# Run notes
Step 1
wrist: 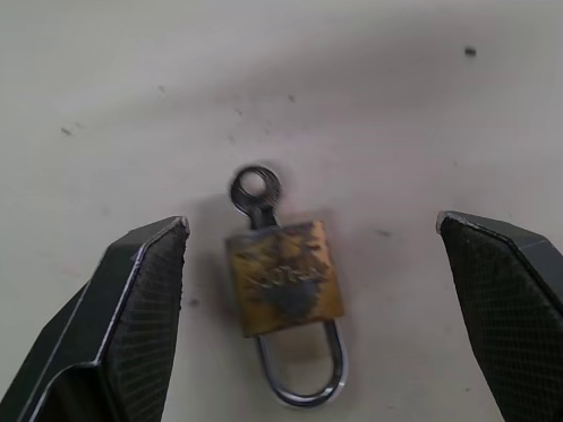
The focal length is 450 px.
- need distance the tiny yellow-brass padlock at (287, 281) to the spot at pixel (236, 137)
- Roughly 4.4 centimetres.
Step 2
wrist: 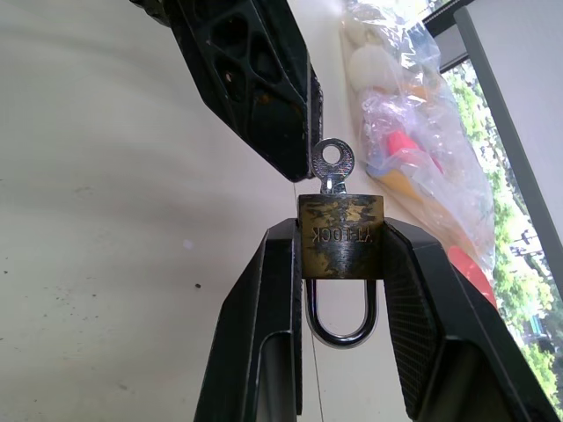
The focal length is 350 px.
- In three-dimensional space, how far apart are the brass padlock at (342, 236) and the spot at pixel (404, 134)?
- Looks like 37.0 centimetres.
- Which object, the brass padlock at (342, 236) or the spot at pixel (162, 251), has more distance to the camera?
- The spot at pixel (162, 251).
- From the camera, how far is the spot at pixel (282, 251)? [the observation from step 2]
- Looks like 7.8 centimetres.
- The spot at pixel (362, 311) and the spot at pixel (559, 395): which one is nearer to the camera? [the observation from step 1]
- The spot at pixel (559, 395).
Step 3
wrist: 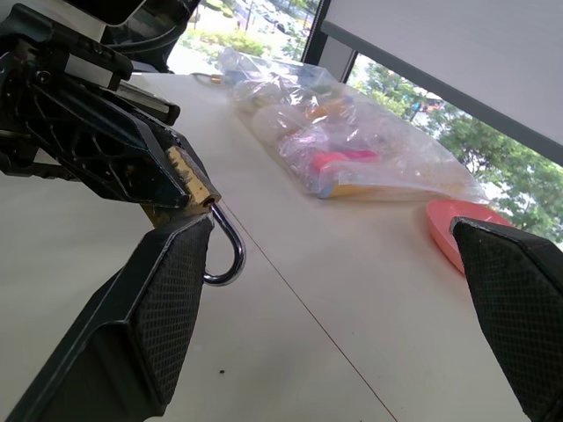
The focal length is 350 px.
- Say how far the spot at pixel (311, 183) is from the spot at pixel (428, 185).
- 18.1 centimetres or so.
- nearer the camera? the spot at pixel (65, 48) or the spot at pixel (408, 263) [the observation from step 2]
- The spot at pixel (408, 263) is closer to the camera.
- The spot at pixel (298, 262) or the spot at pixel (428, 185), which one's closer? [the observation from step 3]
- The spot at pixel (298, 262).
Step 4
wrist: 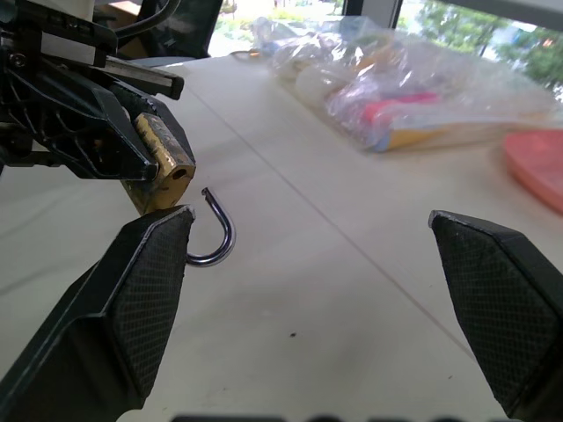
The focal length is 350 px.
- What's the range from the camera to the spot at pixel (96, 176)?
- About 10.6 centimetres from the camera.
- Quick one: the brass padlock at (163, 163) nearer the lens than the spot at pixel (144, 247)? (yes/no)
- No.
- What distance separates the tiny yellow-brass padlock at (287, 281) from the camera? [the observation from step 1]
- That's 10.0 centimetres.
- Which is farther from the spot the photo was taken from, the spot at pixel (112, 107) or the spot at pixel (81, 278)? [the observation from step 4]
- The spot at pixel (112, 107) sits farther back.
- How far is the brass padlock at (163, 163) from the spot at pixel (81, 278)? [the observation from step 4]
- Roughly 4.6 centimetres in a straight line.
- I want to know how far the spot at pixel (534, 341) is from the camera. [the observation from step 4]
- The spot at pixel (534, 341) sits about 6.1 centimetres away.
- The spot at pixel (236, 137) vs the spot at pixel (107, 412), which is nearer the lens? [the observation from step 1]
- The nearer one is the spot at pixel (107, 412).
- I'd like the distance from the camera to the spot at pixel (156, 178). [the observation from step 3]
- Estimated at 10.3 centimetres.
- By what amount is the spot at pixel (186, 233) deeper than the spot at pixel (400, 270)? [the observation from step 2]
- 12.6 centimetres.
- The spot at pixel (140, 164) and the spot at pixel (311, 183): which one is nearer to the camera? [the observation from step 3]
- The spot at pixel (140, 164) is in front.
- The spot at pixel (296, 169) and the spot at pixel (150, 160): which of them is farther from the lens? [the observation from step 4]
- The spot at pixel (296, 169) is further.
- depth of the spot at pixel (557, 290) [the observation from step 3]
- Around 6.2 centimetres.
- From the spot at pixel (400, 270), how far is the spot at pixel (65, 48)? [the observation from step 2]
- 21.8 centimetres
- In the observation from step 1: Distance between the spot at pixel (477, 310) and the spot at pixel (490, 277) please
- Straight line: 1.0 centimetres.
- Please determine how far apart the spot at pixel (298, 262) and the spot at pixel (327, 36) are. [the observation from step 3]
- Around 72.9 centimetres.
